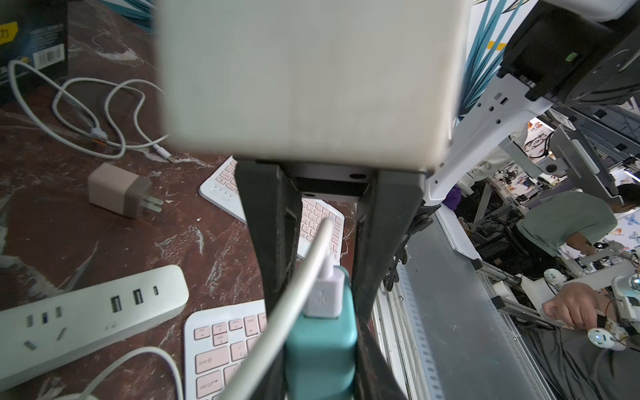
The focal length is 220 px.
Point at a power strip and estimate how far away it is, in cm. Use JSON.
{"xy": [147, 300], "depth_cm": 19.4}
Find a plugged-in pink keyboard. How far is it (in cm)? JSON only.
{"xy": [223, 331], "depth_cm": 23.0}
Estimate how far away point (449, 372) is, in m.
0.390
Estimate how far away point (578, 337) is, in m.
0.749
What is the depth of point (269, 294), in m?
0.099
